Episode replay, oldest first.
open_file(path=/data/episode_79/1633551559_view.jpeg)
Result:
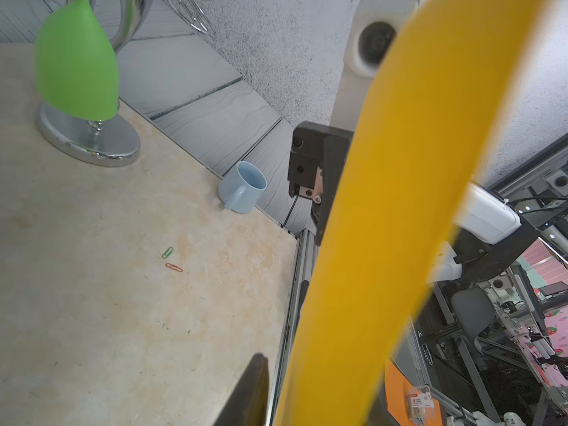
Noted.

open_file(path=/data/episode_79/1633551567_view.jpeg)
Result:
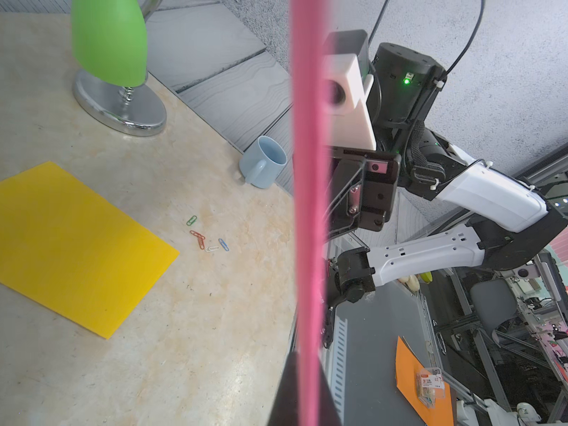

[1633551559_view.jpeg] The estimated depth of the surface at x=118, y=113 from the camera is 56.0 cm.
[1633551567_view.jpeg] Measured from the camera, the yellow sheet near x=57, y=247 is 30.6 cm away.
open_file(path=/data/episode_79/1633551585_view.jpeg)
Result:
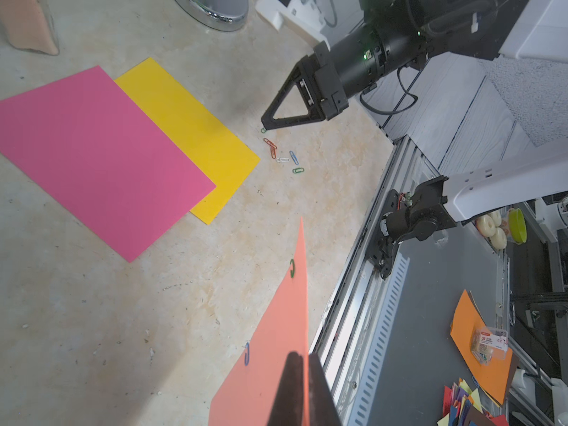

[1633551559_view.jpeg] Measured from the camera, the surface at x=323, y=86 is 58.9 cm away.
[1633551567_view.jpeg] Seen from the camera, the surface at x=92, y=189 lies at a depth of 36.9 cm.
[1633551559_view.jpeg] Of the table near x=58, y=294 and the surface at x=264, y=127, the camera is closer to the table near x=58, y=294.
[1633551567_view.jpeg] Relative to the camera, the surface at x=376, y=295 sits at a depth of 71.0 cm.
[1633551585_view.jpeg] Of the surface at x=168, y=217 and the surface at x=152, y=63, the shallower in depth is the surface at x=168, y=217.
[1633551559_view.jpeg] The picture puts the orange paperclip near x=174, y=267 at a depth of 41.9 cm.
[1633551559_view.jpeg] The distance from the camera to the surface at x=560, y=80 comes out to 50.5 cm.
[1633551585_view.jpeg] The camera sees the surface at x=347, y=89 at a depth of 27.4 cm.
